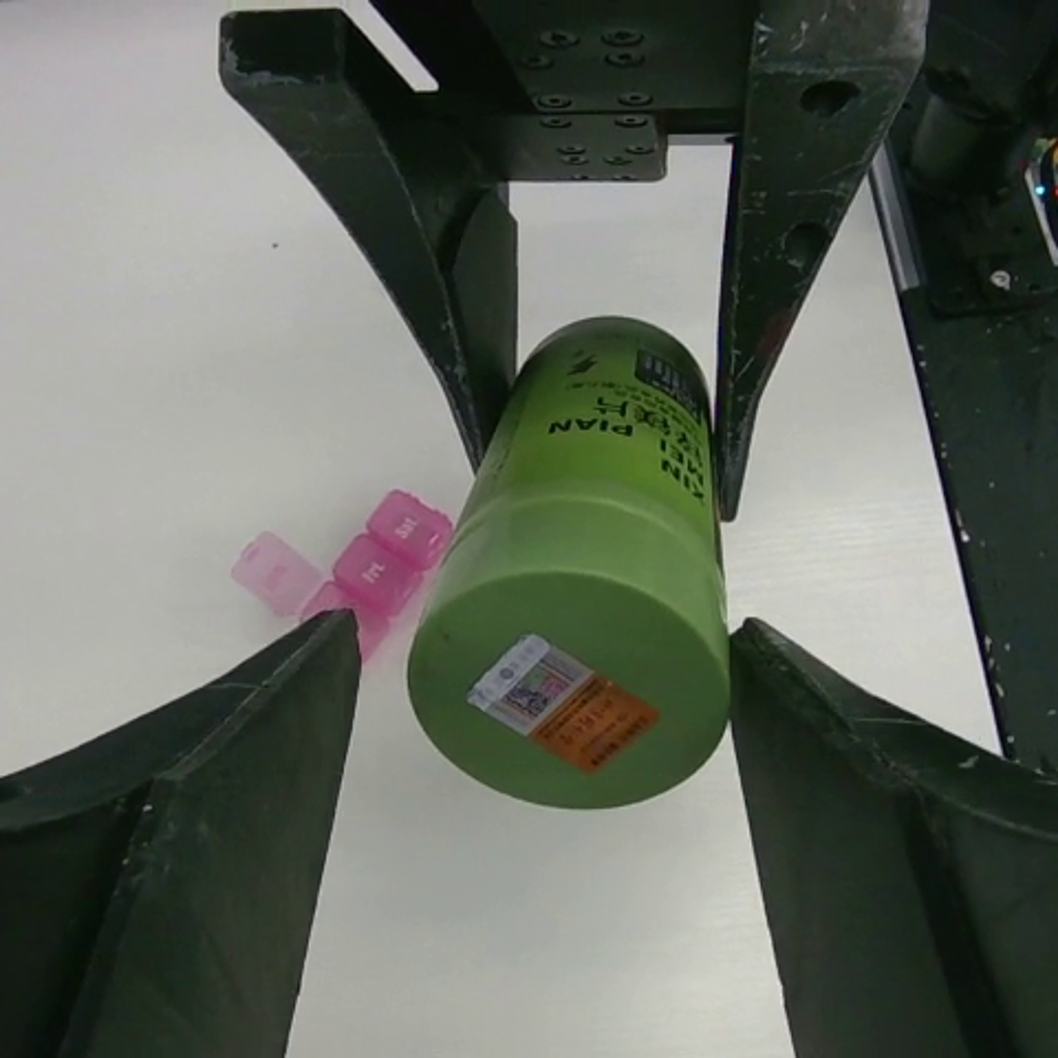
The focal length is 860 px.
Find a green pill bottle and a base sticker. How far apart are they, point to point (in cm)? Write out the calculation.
Green pill bottle: pixel (571, 655), depth ≈ 12.6 cm
Base sticker: pixel (547, 695), depth ≈ 13.0 cm
Difference in the image plane ≈ 0.8 cm
Depth difference = 13.0 − 12.6 = 0.4 cm
Total distance = √(difference in the image plane² + depth difference²) = √(0.8² + 0.4²) = 0.9 cm
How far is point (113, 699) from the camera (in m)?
0.437
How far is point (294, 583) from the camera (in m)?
0.424
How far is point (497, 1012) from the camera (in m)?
0.371
